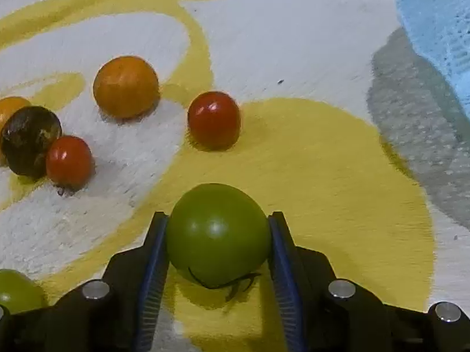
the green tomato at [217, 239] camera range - 10 cm
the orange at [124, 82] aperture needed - 4 cm
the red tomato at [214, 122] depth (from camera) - 18 cm
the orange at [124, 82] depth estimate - 20 cm
